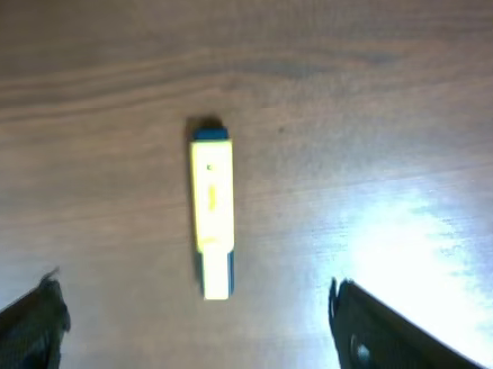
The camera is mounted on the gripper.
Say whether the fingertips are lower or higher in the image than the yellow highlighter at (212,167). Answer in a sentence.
The fingertips are lower in the image.

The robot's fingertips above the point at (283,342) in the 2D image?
Yes.

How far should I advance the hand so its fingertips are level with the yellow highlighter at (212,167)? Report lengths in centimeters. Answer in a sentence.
I'd say 13.9 centimeters.

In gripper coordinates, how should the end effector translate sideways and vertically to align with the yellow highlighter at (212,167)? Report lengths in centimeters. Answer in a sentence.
It's 0.7 centimeters right and 2.6 centimeters down.

